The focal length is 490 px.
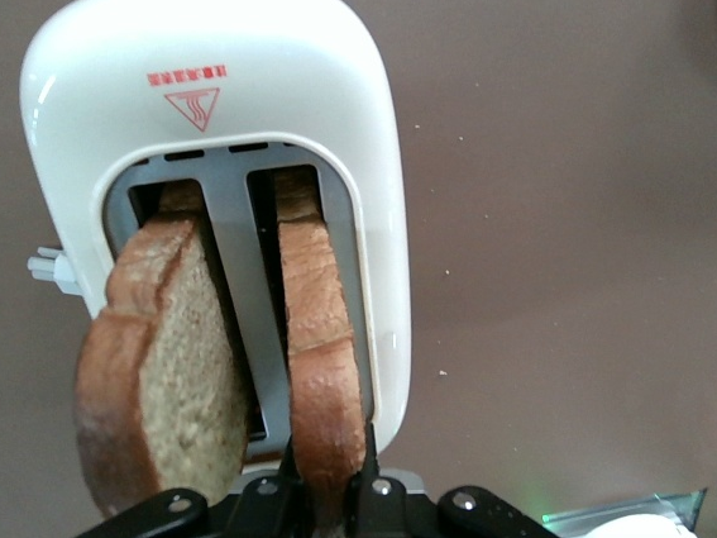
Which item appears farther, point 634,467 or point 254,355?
point 634,467

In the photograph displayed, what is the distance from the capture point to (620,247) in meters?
0.39

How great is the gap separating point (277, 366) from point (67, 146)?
0.12 metres

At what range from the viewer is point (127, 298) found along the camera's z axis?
14.9cm

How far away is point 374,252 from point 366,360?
0.166 ft

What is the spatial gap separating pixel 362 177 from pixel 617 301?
0.34 meters

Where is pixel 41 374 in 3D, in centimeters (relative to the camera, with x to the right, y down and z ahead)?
(-25.2, 8.3, 39.0)

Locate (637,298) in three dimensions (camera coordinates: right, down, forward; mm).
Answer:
(242, 25, 418)

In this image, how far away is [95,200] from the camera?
167 millimetres

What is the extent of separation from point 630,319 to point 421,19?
1.022ft

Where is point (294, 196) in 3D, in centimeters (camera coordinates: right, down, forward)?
(-2.4, -2.7, 18.3)

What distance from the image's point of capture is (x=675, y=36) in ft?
1.05

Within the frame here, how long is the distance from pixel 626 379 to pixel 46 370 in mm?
510

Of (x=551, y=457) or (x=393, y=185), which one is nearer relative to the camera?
(x=393, y=185)

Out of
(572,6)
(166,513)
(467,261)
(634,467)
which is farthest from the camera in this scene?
(634,467)

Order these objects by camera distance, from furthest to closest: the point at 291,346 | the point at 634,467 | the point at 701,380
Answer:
the point at 634,467, the point at 701,380, the point at 291,346

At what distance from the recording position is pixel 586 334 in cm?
43.1

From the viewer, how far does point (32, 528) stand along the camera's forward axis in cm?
47.1

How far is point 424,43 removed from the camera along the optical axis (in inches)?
12.04

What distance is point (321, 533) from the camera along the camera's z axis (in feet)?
0.43

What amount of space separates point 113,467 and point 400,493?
0.08m

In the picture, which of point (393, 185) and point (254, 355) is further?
point (254, 355)

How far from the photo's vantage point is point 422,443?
1.552 ft
